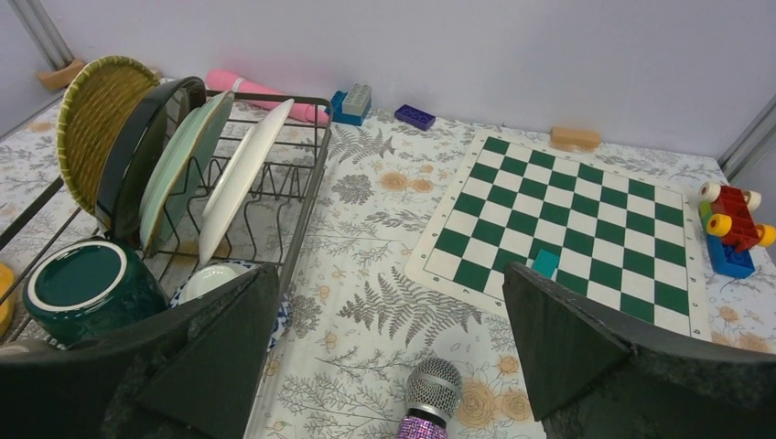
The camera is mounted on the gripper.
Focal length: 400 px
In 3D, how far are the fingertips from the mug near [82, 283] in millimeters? 303 mm in a straight line.
